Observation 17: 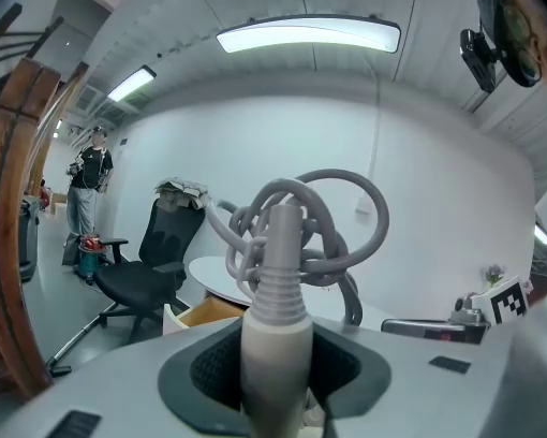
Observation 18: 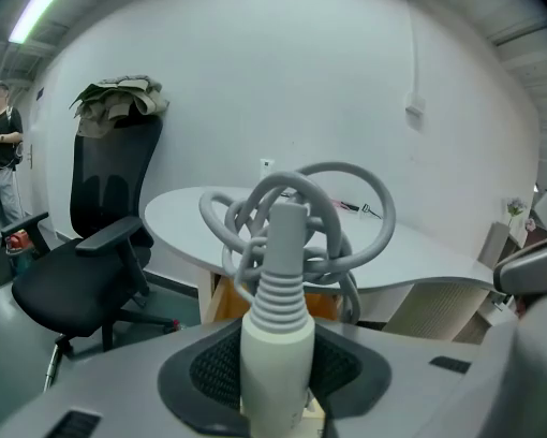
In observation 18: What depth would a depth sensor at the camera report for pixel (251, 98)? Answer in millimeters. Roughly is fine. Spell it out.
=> six hundred nine millimetres
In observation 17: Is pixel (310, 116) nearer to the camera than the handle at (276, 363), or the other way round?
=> the handle at (276, 363)
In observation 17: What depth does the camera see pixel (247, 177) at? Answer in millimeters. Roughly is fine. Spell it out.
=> one thousand two hundred thirty-six millimetres
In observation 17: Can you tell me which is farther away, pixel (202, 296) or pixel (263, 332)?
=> pixel (202, 296)
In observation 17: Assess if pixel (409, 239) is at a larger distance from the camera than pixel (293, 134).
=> no
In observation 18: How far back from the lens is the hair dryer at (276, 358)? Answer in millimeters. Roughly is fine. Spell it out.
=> fifty-seven millimetres
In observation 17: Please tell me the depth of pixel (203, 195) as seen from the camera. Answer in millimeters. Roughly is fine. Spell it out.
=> one thousand one hundred forty-seven millimetres
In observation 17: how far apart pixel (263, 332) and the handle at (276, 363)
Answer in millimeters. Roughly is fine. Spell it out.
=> eighteen millimetres
